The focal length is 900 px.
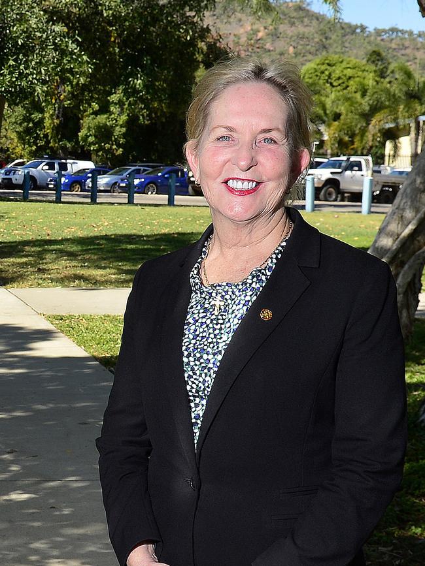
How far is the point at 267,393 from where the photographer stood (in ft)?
6.90

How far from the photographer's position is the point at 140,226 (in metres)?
20.9

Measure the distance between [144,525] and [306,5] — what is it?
7647 mm

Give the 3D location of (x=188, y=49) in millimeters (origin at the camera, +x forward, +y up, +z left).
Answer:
(29750, 7749, 792)

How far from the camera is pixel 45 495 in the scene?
4.66 m

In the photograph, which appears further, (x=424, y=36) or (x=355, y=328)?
(x=424, y=36)

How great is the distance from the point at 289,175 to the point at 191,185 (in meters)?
37.6

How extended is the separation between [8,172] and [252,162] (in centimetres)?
3995

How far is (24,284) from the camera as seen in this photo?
11680 millimetres

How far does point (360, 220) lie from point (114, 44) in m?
9.30

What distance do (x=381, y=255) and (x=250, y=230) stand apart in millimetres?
4613

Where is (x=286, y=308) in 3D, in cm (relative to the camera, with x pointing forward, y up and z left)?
(216, -6, -18)

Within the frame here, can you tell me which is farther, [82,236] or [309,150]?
[82,236]

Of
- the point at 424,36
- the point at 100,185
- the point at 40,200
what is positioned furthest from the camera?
the point at 100,185

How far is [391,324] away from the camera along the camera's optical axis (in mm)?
2111

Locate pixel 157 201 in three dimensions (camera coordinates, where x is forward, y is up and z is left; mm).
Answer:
(34969, 3189, 2130)

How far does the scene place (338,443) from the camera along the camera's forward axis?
2.11m

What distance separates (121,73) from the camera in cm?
2819

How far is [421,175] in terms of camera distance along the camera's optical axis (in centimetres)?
665

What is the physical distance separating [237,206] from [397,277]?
464 cm

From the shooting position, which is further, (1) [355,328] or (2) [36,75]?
(2) [36,75]

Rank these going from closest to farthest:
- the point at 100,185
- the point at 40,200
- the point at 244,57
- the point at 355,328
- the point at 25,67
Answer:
the point at 355,328 → the point at 244,57 → the point at 25,67 → the point at 40,200 → the point at 100,185

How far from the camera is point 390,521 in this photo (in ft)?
15.1
